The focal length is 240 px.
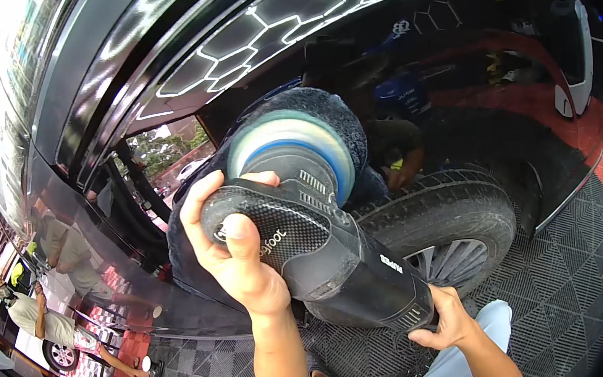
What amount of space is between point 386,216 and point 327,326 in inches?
31.16

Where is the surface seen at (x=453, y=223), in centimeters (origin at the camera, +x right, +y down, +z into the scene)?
(29.4, 6.6, 37.9)

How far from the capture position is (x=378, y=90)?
481mm

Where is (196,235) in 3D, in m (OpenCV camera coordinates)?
(-0.074, 0.034, 0.153)

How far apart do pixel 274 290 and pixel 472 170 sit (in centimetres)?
49.5

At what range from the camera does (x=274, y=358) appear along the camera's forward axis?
0.213 metres

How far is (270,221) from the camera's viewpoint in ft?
0.487

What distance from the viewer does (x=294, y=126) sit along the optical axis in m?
0.224

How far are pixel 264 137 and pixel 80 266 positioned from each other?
196.3 cm

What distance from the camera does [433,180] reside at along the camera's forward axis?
412 mm

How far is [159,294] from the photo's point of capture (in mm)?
1713

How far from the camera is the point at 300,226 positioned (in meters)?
0.157

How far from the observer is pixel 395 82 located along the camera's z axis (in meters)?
0.478

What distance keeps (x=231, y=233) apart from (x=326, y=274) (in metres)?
0.074

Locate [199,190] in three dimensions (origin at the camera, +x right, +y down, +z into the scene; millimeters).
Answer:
(-66, 2, 142)

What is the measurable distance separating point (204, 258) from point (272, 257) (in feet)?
0.170

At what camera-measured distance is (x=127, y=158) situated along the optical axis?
3.345 feet
